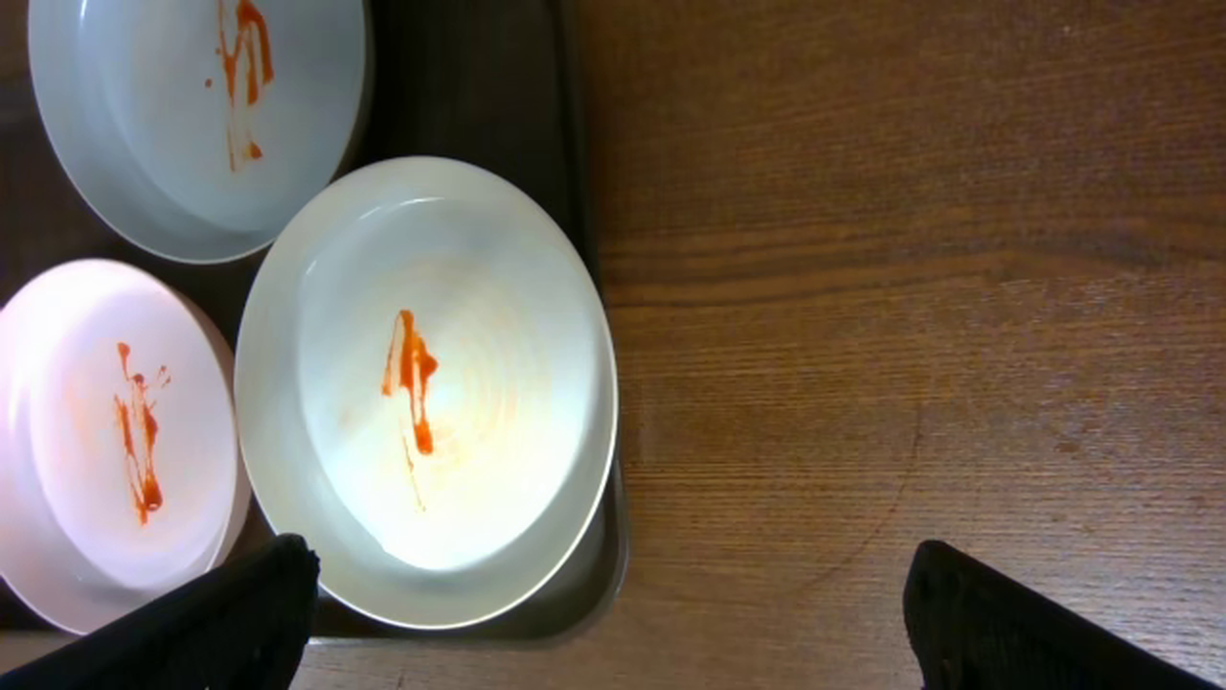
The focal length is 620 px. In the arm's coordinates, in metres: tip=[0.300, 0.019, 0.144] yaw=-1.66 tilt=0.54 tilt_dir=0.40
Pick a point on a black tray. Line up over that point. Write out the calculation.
Black tray: at (479, 102)
Where the gripper would land: (715, 447)
Gap right in the image ≈ -0.103 m
Gap up in the image ≈ 0.147 m
Image right, in the arm's axes = (cos(yaw), sin(yaw)) = (cos(-1.66), sin(-1.66)) = (-0.089, -0.996)
Image up, in the arm's axes = (-sin(yaw), cos(yaw)) = (0.996, -0.089)
Move = gap right × image right + gap up × image up = -0.103 × (-0.089, -0.996) + 0.147 × (0.996, -0.089) = (0.156, 0.090) m
New position = tip + move = (0.300, 0.019) + (0.156, 0.090) = (0.456, 0.109) m
Length of the move = √(0.156² + 0.090²) = 0.180 m
Already lined up (within 0.02 m)? 0.180 ≥ 0.02, so no
